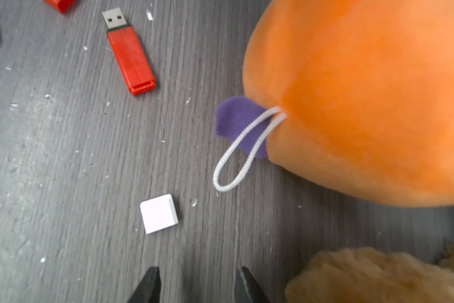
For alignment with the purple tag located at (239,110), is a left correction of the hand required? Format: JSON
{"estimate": false}
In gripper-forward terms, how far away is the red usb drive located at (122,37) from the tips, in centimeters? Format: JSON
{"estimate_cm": 8.7}
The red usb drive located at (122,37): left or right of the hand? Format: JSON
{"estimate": "left"}
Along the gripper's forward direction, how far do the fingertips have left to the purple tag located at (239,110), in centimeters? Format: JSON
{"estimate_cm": 3.4}
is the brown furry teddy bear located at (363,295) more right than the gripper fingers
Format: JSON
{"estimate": true}
